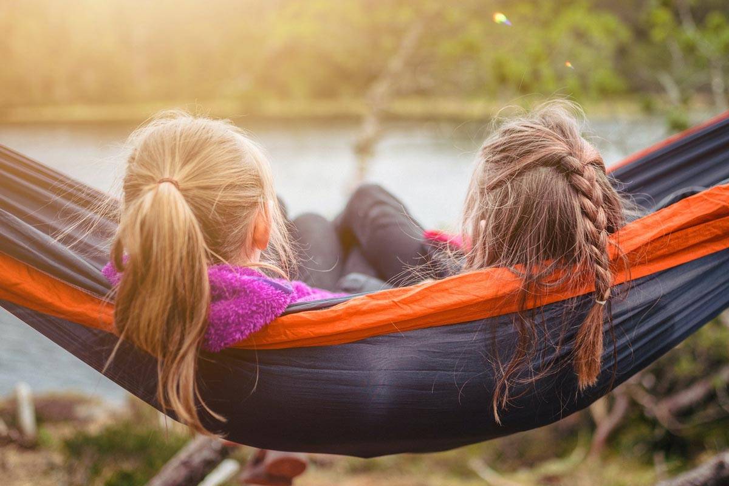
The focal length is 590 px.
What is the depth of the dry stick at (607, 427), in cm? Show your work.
Endpoints: (629, 394), (589, 455)
True size ~ 37.5 cm
Size in pixels = sqrt((629 - 589)**2 + (455 - 394)**2) = 73 px
Depth = focal length * true size / size in pixels = 590 * 37.5 / 73 = 303.1 cm
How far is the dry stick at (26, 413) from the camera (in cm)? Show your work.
Endpoints: (22, 382), (29, 443)
True size ~ 25.8 cm
Size in pixels = sqrt((29 - 22)**2 + (443 - 382)**2) = 61 px
Depth = focal length * true size / size in pixels = 590 * 25.8 / 61 = 249.5 cm
